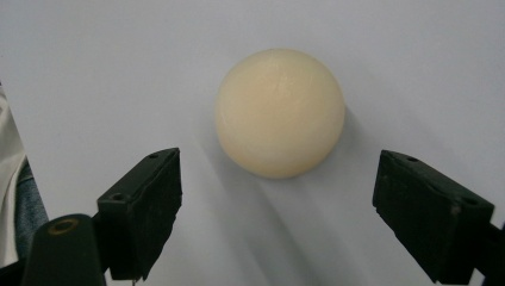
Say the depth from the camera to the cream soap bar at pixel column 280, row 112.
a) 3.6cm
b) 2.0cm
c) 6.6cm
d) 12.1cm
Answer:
d)
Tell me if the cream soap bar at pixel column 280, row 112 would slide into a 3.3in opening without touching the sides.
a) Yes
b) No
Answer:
a)
